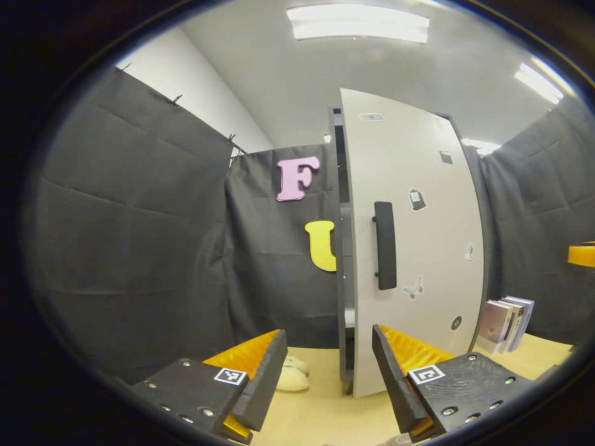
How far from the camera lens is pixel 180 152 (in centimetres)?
21.9

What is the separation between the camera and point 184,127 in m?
0.22

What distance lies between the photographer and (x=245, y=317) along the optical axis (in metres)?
0.23

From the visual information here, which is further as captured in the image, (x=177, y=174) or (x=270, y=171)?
(x=270, y=171)

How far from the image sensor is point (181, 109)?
20.8 cm

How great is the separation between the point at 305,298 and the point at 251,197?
18.4 cm

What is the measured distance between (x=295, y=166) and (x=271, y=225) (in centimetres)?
11.7

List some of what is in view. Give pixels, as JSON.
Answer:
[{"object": "black bar handle", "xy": [385, 246]}, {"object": "cream plush toy", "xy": [291, 377]}, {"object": "narrow slit", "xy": [343, 260]}, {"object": "table", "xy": [325, 414]}]

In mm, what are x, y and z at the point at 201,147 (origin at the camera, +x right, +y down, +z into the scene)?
(-150, -129, 256)

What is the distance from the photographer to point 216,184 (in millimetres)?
287

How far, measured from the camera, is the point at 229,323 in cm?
22.4

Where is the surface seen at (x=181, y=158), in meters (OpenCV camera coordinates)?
(-0.159, -0.097, 0.222)

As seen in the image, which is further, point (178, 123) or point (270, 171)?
point (270, 171)

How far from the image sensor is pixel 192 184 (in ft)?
0.79

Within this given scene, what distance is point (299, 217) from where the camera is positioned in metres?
0.28

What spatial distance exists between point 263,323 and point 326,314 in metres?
0.09

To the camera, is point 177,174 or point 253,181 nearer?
point 177,174

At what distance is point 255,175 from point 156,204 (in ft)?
0.58
